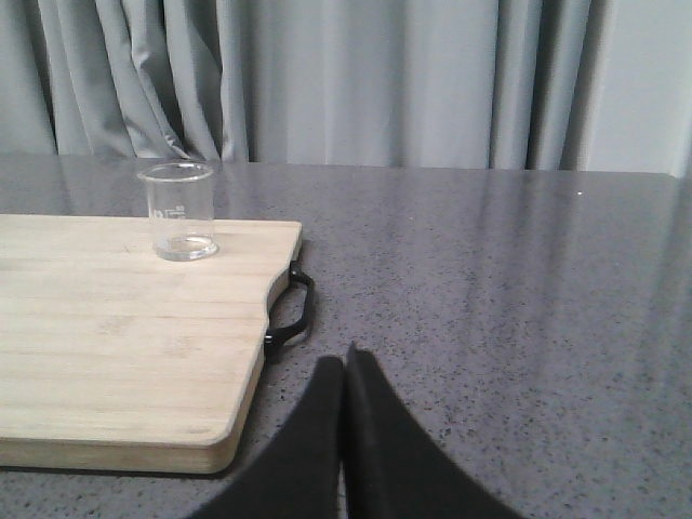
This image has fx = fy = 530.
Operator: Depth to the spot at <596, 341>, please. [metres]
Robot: ~0.320m.
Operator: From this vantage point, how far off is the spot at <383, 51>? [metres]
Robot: ~0.711m.
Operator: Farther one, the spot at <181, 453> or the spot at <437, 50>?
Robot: The spot at <437, 50>.
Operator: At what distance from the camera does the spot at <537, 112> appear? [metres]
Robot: ~0.739m.
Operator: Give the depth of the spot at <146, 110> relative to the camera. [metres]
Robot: ~0.749m.
